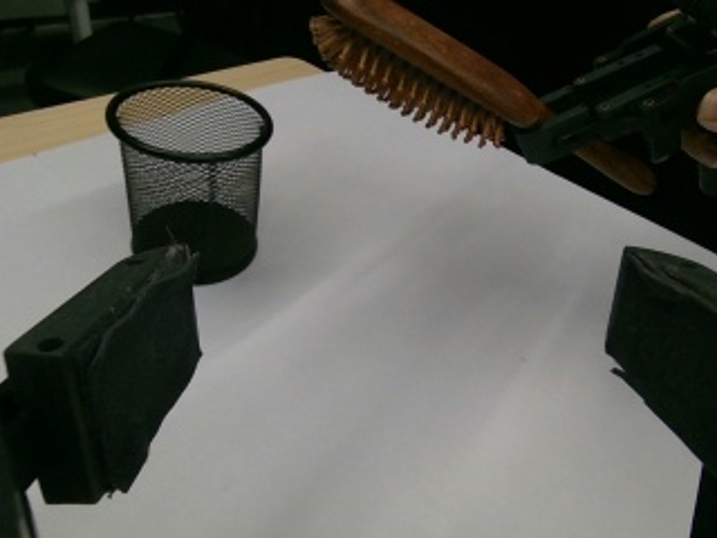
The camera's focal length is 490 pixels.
Which is closest to the camera between the spot at pixel x=106, y=205 and the spot at pixel x=317, y=424?
Options: the spot at pixel x=106, y=205 | the spot at pixel x=317, y=424
the spot at pixel x=317, y=424
Which is closest to the camera between the spot at pixel x=583, y=243 and the spot at pixel x=597, y=492?
Options: the spot at pixel x=597, y=492 | the spot at pixel x=583, y=243
the spot at pixel x=597, y=492
Which is closest to the camera between the spot at pixel x=45, y=211 and the spot at pixel x=3, y=72?
Options: the spot at pixel x=3, y=72 | the spot at pixel x=45, y=211
the spot at pixel x=45, y=211
